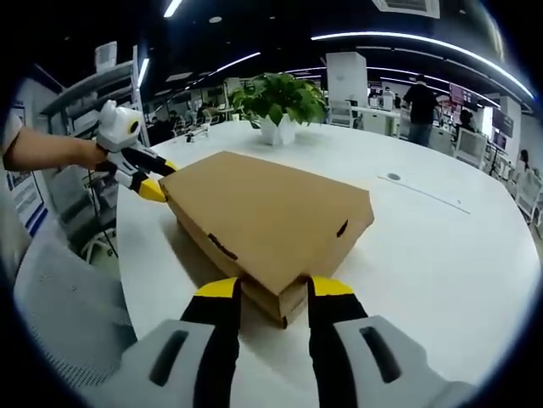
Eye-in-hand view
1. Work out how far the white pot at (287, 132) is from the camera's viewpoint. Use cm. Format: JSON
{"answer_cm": 66.7}
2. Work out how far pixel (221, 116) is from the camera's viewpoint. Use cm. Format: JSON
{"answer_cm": 512.6}
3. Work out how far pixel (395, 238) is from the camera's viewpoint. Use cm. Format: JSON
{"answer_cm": 22.8}
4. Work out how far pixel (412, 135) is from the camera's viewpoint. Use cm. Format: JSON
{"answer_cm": 187.1}
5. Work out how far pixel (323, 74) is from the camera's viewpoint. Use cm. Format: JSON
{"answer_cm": 465.7}
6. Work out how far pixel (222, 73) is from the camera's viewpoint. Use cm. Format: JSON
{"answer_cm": 520.4}
